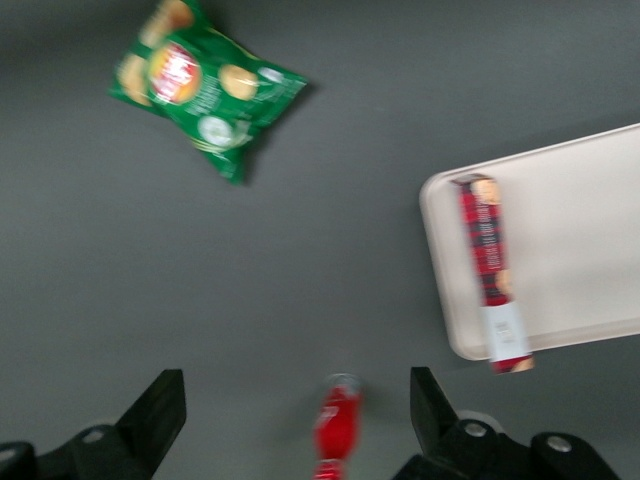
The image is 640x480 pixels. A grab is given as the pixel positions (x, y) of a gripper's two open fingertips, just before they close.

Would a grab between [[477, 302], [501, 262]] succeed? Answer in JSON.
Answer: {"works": false, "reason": "too_narrow"}

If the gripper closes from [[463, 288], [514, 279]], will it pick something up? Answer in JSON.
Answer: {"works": true}

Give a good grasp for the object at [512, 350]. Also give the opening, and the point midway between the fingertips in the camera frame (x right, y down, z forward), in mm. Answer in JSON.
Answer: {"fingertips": [[464, 278], [510, 268]], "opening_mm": 56, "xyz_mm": [202, 35, 476]}

